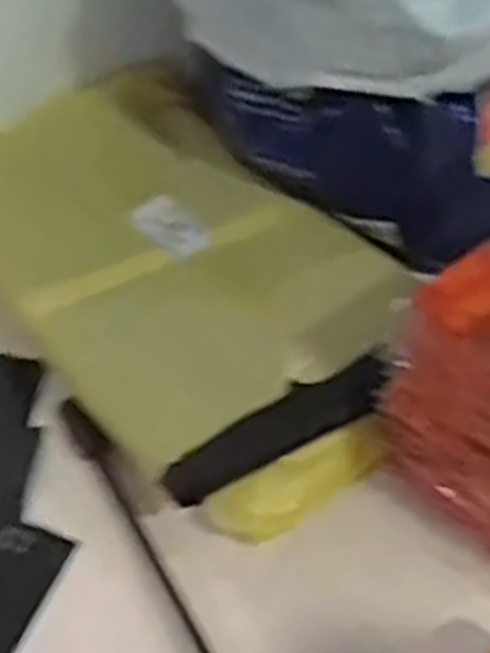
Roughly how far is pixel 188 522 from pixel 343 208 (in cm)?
28.9

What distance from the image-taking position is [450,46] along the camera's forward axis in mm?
663

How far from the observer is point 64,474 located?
27.02 inches

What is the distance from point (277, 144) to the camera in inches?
29.90

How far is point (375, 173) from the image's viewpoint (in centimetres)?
74.3

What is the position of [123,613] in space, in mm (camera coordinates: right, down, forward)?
(-78, 183, 596)

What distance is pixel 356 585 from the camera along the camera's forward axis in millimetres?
605

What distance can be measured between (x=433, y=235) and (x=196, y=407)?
0.778 feet

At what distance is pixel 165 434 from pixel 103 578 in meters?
0.112

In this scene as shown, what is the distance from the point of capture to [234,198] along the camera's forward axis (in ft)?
2.625

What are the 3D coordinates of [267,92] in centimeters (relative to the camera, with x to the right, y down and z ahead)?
(1.5, -16.6, 73.0)

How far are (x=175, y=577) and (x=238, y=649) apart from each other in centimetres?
6.5

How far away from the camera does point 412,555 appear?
0.621 m

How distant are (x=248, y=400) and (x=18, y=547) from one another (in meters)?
0.190

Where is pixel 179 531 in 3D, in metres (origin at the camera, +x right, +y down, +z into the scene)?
(-0.044, 0.138, 0.636)

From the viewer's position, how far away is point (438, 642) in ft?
1.929

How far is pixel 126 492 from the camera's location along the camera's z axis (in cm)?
66.5
